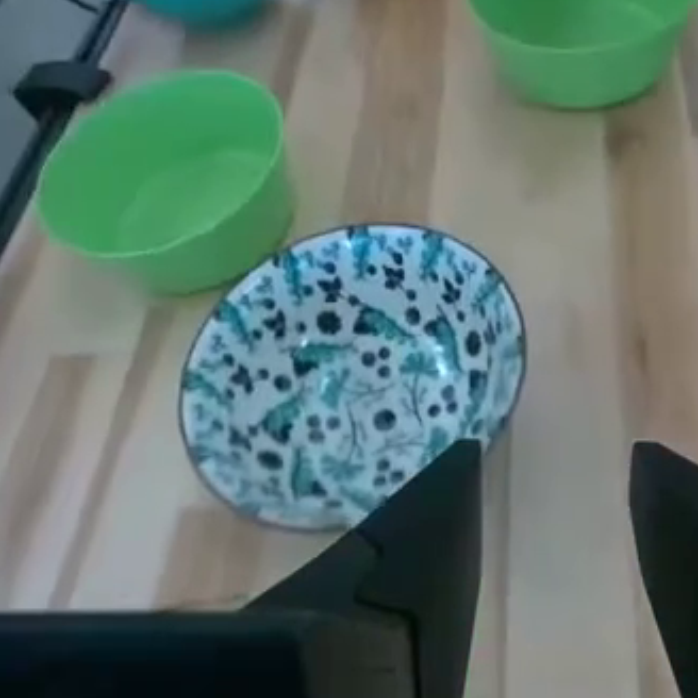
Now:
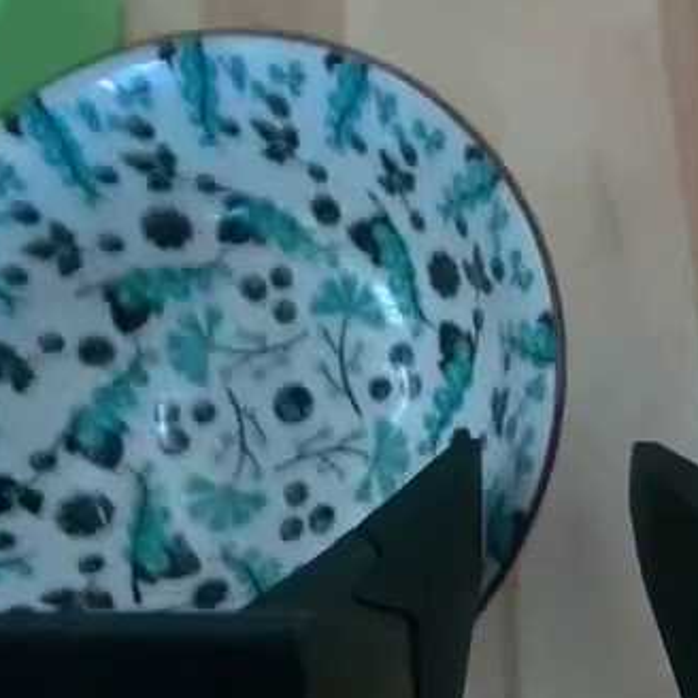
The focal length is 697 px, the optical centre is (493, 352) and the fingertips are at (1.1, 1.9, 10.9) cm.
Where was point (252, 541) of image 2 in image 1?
[356, 486]
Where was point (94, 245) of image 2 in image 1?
[292, 326]
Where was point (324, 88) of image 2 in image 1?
[421, 249]
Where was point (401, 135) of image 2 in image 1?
[456, 269]
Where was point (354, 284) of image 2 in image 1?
[424, 356]
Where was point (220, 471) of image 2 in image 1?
[340, 453]
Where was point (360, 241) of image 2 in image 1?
[429, 332]
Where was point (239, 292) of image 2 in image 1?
[360, 360]
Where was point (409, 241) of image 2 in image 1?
[456, 328]
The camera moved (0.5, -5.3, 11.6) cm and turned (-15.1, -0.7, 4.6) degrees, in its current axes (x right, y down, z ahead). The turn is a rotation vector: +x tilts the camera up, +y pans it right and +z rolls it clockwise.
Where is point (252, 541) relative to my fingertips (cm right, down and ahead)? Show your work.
Match in image 1: (356, 486)
Lens distortion: small
Without the rotation = (356, 486) rotated by (15.1, 0.7, -4.6) degrees = (371, 311)
Disparity in y = 311 − 541 = -230 px
Pixels from centre = 311 − 352 = -41 px
Depth = (focal length × move down − pixels from centre × move ahead) / disparity = (697 × (-5.3) − (-41) × 11.6) / (-230) = (-3694.1 − (-475.6)) / (-230) = -3218.5 / (-230) = 14.0 cm
Right of the camera = (x − centre x) × depth / focal length = (252 − 493) × 14.0 / 697 = -4.8 cm
Down from the camera = (y − centre y) × depth / focal length = (541 − 352) × 14.0 / 697 = 3.8 cm
From the fingertips = (right, down, depth) − fingertips = (-4.8, 3.8, 14.0) − (1.1, 1.9, 10.9) = (-5.9, 1.9, 3.1) cm
Would the fingertips close on that exact spot? no
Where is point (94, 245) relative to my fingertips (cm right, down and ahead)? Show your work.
Match in image 1: (292, 326)
Lens distortion: small
Without the rotation = (292, 326) rotated by (15.1, 0.7, -4.6) degrees = (284, 153)
Disparity in x = 284 − 94 = 190 px
Pixels from centre = 284 − 493 = -209 px
Depth = (focal length × move right − pixels from centre × move ahead) / disparity = (697 × 0.5 − (-209) × 11.6) / 190 = (348.5 − (-2424.4)) / 190 = 2772.9 / 190 = 14.6 cm
Right of the camera = (x − centre x) × depth / focal length = (94 − 493) × 14.6 / 697 = -8.4 cm
Down from the camera = (y − centre y) × depth / focal length = (245 − 352) × 14.6 / 697 = -2.2 cm
From the fingertips = (right, down, depth) − fingertips = (-8.4, -2.2, 14.6) − (1.1, 1.9, 10.9) = (-9.5, -4.1, 3.7) cm
Would the fingertips close on that exact spot? no
